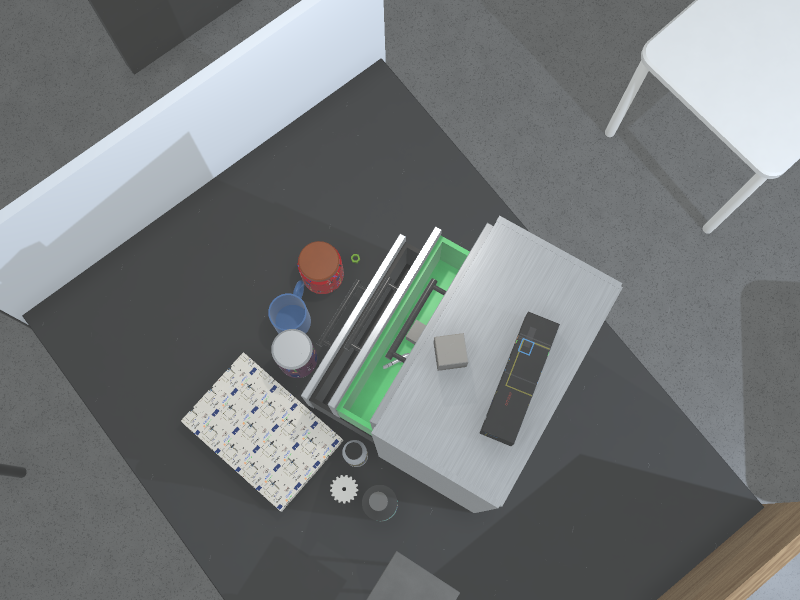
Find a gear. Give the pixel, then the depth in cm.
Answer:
(341, 485), 176.4 cm

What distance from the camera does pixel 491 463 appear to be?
1336 mm

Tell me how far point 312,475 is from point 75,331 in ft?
1.751

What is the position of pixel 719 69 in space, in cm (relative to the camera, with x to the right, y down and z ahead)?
(74.6, -53.8, 225.2)

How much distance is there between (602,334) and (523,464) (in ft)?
1.889

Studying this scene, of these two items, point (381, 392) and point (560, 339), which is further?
point (381, 392)

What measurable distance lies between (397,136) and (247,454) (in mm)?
691

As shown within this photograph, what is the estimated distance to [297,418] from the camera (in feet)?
5.848

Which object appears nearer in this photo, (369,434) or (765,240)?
(369,434)

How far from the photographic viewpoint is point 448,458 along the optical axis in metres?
1.337

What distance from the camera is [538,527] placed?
5.780ft

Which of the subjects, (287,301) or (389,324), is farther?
(287,301)

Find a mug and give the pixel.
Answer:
(290, 311)

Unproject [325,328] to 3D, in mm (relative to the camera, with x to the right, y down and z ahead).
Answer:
(-143, 55, 1848)

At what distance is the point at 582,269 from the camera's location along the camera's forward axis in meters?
1.399

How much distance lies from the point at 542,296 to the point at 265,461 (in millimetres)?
659

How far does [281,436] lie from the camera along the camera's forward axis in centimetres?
177.5

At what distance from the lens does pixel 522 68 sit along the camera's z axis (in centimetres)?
275.5

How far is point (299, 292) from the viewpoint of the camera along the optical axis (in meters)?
1.836
